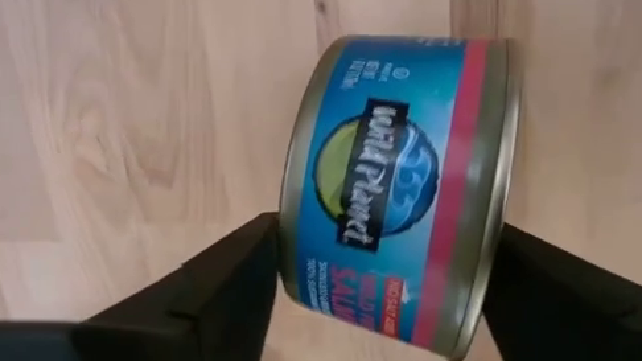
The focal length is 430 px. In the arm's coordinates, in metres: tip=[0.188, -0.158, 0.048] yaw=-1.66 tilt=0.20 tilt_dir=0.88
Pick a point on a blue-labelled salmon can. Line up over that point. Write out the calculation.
Blue-labelled salmon can: at (400, 151)
Going straight down, the gripper lands at: (369, 238)
Offset right in the image ≈ 0.008 m
Offset up in the image ≈ 0.027 m
Image right, in the arm's axes = (cos(yaw), sin(yaw)) = (cos(-1.66), sin(-1.66)) = (-0.089, -0.996)
Image up, in the arm's axes = (-sin(yaw), cos(yaw)) = (0.996, -0.089)
Move = offset right × image right + offset up × image up = 0.008 × (-0.089, -0.996) + 0.027 × (0.996, -0.089) = (0.026, -0.010) m
New position = tip + move = (0.188, -0.158) + (0.026, -0.010) = (0.214, -0.168) m
Distance to move = √(0.026² + (-0.010)²) = 0.028 m
Lined up before moving (within 0.02 m)? 0.028 ≥ 0.02, so no
